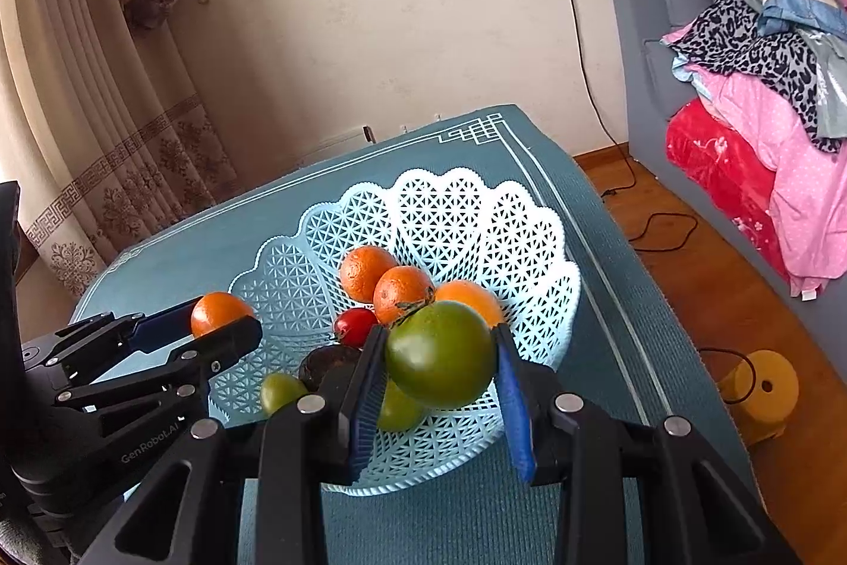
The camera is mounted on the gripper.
Would the green fruit near column 441, row 351 go between two walls 1 centimetre apart?

No.

Which object lies further away from the lens, the green fruit near column 441, row 351 or the big orange near column 217, row 308?

big orange

How far away does the light blue lattice basket near column 448, row 225 sit from the point where this was shot, in centimeters? Number only.

25.7

